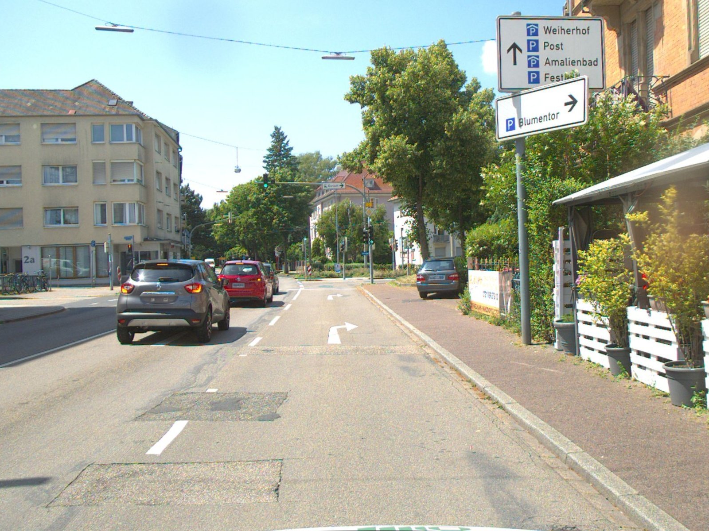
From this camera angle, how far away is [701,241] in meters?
6.60

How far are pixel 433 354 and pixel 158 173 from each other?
5038 cm

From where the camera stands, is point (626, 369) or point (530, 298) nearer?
point (626, 369)

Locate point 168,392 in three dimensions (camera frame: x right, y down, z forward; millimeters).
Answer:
(-2224, 1451, 8629)

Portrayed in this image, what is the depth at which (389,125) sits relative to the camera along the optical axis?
3784 centimetres

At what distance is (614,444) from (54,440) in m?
4.87

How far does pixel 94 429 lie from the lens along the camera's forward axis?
694cm

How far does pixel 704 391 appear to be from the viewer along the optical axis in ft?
22.0

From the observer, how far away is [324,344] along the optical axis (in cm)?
1358

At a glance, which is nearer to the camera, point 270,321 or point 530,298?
point 530,298

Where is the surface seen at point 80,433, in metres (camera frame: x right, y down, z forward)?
(-2.53, 1.48, 6.69)

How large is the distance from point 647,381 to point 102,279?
51247mm

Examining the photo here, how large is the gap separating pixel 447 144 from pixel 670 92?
2050cm

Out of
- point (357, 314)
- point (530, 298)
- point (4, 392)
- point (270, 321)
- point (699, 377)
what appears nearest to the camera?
point (699, 377)

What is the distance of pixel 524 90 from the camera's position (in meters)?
11.8

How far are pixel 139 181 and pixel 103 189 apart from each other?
2.73 m

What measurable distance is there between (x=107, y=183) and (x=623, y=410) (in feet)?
171

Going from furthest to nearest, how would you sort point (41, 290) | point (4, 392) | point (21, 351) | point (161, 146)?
point (161, 146) → point (41, 290) → point (21, 351) → point (4, 392)

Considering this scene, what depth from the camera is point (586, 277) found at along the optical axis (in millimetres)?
8960

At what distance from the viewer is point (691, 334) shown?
685 centimetres

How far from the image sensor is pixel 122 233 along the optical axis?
5418 centimetres

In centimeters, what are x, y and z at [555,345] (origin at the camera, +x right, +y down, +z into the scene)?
(326, 124, 1153)
